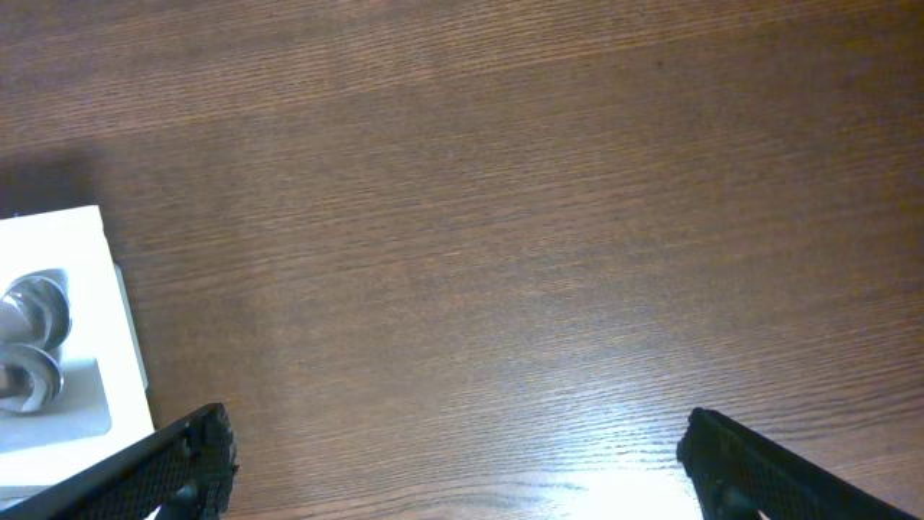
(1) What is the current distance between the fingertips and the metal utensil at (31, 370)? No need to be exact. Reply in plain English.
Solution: The separation between the fingertips and the metal utensil at (31, 370) measures 275mm.
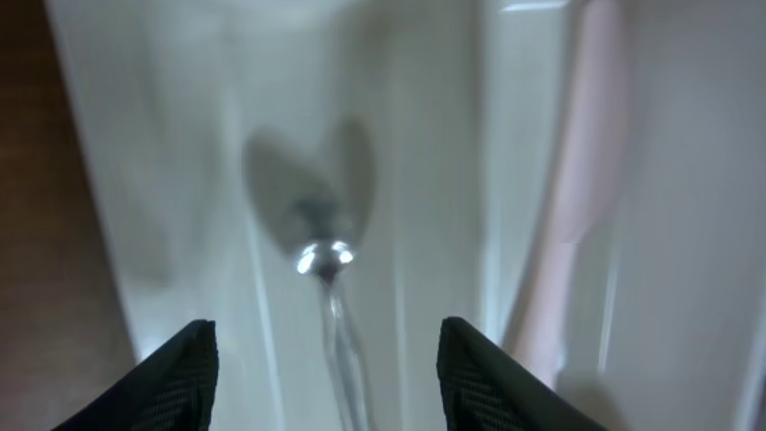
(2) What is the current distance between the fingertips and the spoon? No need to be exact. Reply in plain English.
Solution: The separation between the fingertips and the spoon measures 68mm.
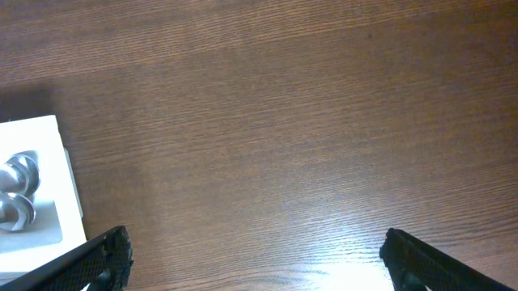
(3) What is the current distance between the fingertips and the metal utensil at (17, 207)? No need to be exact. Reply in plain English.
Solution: The separation between the fingertips and the metal utensil at (17, 207) measures 276mm.
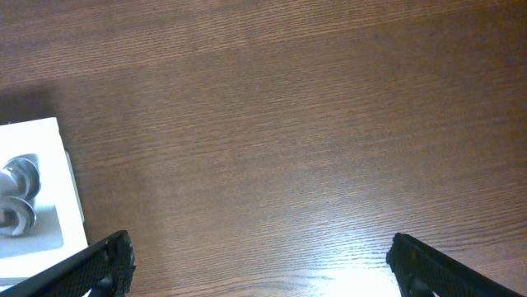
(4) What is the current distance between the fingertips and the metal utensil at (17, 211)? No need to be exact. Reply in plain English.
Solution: The separation between the fingertips and the metal utensil at (17, 211) measures 276mm.
